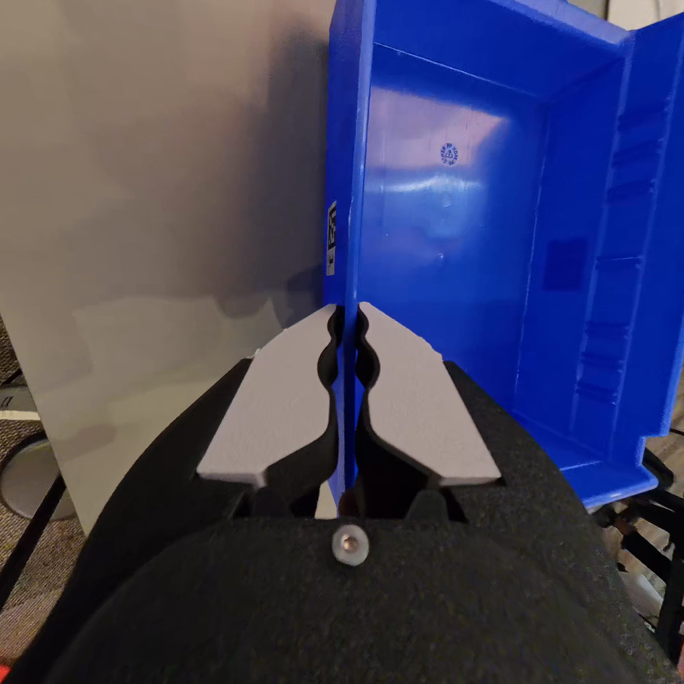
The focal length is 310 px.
distance camera the point at (522, 640)
Use millimetres.
~41 millimeters.

Between the point at (569, 429) and the point at (166, 85), which is further from where the shot was taken?
The point at (569, 429).

I'd like the distance from the camera to the point at (651, 183). Use millimetres.
~185 millimeters.

Depth-wise, the point at (105, 245) or the point at (629, 361): which comes first?
The point at (105, 245).

How far off is the point at (41, 682) from whoever took this picture (millimetres)?
~41 millimeters.

how far between the point at (522, 640) and the point at (569, 429)
Use millimetres.
~247 millimeters.

